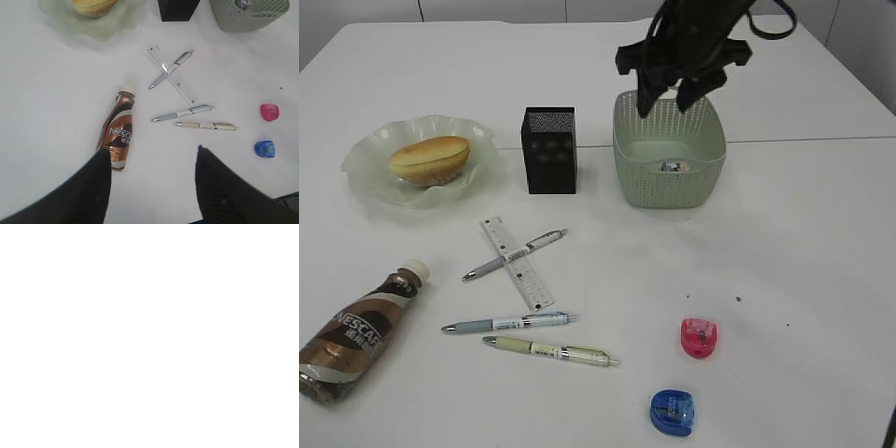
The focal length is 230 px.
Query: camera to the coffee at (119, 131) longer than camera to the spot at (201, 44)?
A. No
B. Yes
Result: A
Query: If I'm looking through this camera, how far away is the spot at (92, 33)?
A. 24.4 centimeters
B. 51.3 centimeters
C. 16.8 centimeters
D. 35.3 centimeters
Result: B
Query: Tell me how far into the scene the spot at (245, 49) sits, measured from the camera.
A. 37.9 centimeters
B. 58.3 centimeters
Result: B
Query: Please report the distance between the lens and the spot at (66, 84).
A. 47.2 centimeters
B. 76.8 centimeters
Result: A
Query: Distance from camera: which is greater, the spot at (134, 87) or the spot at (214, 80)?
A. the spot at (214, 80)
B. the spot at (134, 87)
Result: A
